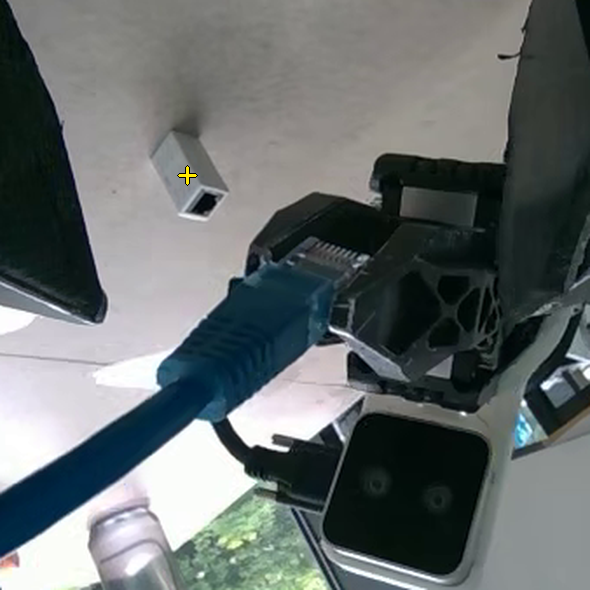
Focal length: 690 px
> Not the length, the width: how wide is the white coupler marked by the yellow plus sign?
The width of the white coupler marked by the yellow plus sign is 2.2 cm.
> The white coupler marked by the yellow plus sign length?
The maximum extent of the white coupler marked by the yellow plus sign is roughly 3.7 cm.
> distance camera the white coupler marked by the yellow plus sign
From the lens, the white coupler marked by the yellow plus sign is about 29.0 cm away.
